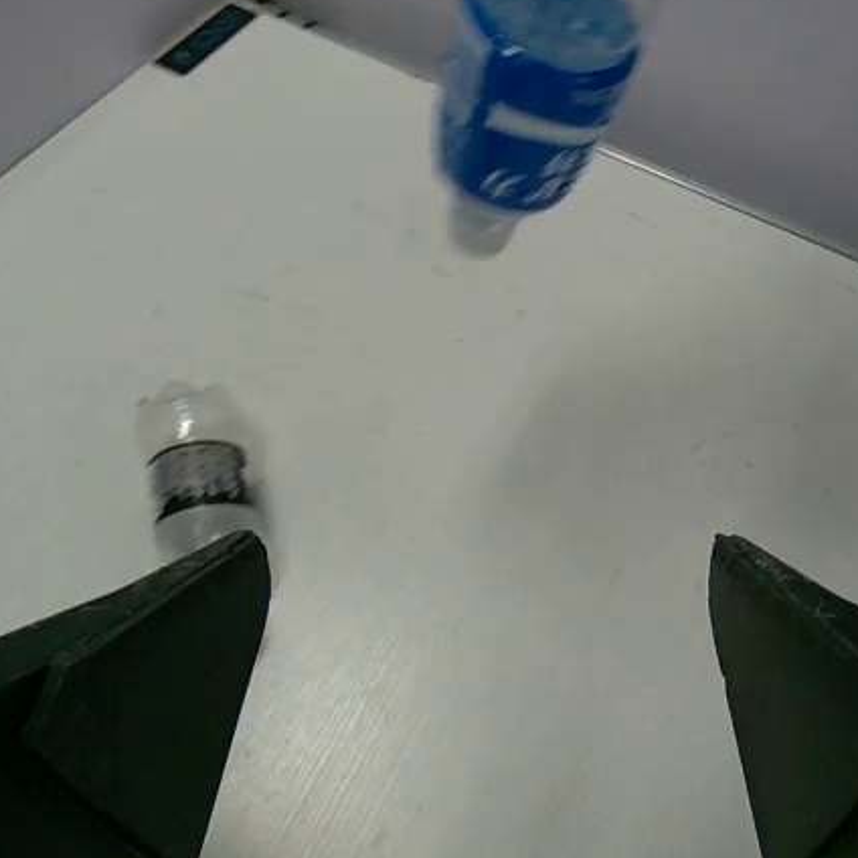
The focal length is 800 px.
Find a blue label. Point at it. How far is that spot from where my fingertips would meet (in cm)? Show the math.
Where the fingertips would meet: at (484, 552), depth ≈ 14.9 cm
Blue label: at (521, 120), depth ≈ 26.7 cm
Ahead = object depth - fingertip depth = 26.7 - 14.9 = 11.8 cm
Right of the fingertips ≈ 0.8 cm
Down from the fingertips ≈ -13.2 cm
Straight-line distance = √(ahead² + right² + down²) = √(11.8² + 0.8² + (-13.2)²) = 17.7 cm
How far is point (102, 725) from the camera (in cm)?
9.1
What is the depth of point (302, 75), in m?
0.68
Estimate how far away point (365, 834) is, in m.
0.41
